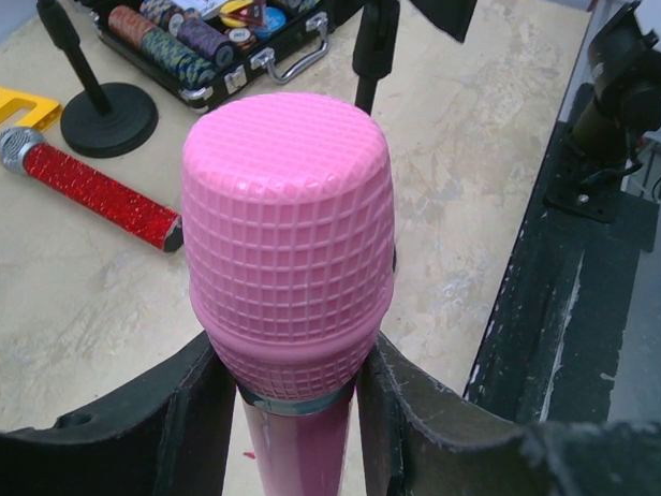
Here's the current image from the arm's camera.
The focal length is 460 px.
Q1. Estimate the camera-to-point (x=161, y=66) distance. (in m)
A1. Somewhere near 0.545 m.

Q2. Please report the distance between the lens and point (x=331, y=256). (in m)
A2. Roughly 0.079 m.

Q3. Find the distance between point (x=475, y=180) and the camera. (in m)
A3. 0.509 m.

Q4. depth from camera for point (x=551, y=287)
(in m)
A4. 0.442 m or so.

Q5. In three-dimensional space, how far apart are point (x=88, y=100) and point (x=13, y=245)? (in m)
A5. Close to 0.191 m.

